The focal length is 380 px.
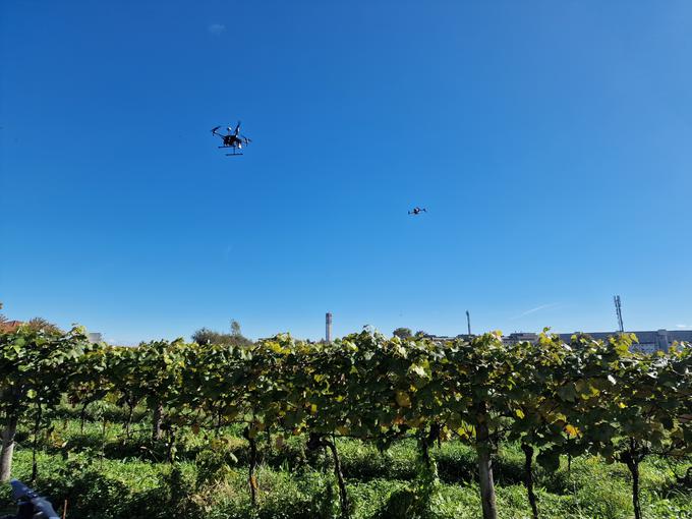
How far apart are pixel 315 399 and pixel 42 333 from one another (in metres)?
3.89

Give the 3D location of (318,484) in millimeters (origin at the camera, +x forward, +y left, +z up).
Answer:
(4695, 347, -2793)

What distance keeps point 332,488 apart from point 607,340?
10.1 ft

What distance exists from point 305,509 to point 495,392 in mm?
2413

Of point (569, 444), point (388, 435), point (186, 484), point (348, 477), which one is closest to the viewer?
point (569, 444)

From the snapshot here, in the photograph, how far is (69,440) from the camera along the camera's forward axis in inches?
289

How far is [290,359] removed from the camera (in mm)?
3803

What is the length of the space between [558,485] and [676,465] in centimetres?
262

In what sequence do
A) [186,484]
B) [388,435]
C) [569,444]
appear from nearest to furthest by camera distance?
[569,444], [388,435], [186,484]

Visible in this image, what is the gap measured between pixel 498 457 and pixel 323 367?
5495mm

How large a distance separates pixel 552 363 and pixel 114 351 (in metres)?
4.90

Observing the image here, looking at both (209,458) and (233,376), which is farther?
(209,458)

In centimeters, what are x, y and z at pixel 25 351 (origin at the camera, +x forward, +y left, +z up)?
(454, 384, -110)

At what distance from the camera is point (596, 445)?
2.91 metres

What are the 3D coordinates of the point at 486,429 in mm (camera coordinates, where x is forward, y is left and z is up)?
(3428, -1275, -1542)

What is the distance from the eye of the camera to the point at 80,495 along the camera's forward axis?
14.7 ft

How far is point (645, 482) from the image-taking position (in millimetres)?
5906

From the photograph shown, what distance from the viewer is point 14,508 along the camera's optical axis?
4.02 metres

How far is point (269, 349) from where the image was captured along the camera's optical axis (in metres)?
3.92

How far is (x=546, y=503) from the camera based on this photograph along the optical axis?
5.00m

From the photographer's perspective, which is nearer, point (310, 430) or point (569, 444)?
point (569, 444)

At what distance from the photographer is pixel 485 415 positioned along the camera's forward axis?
10.8 ft

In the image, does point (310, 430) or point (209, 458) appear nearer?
point (310, 430)
